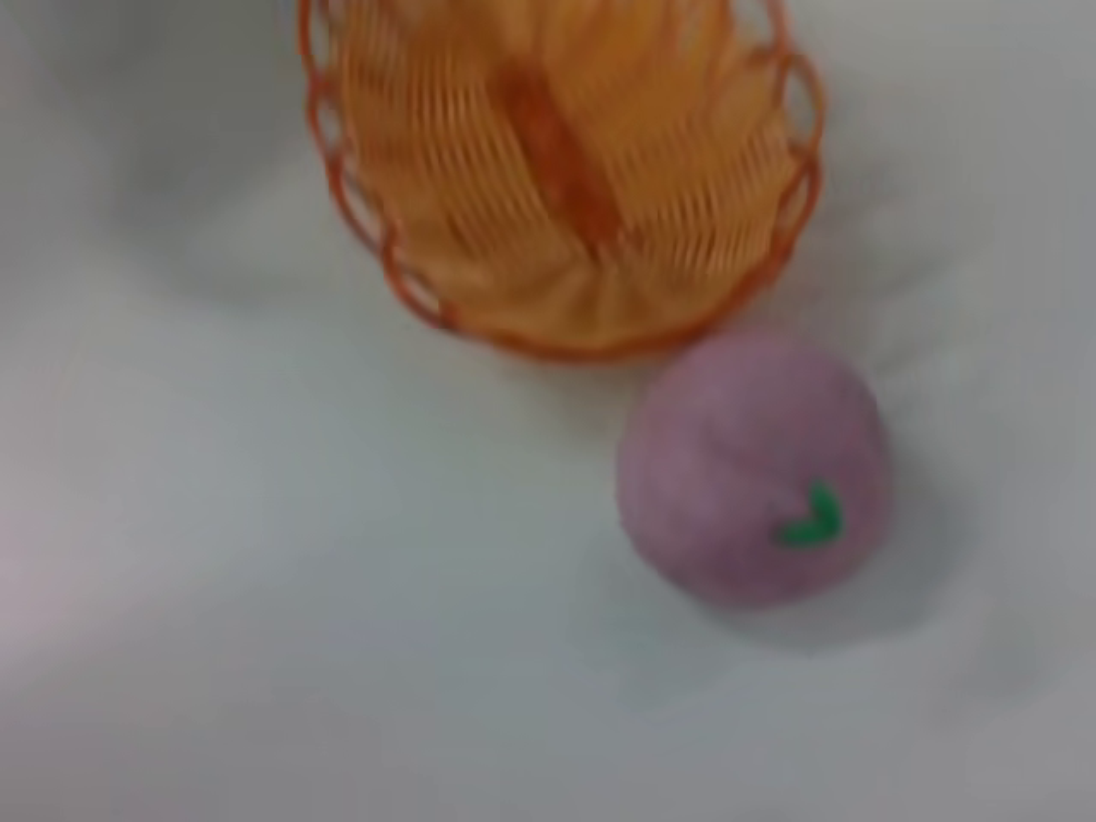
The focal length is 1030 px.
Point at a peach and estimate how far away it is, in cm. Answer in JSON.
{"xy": [756, 466], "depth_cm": 21.9}
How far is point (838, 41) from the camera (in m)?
0.310
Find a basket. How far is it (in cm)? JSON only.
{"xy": [557, 163], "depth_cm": 29.9}
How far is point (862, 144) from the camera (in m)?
0.296
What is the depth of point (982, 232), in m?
0.281
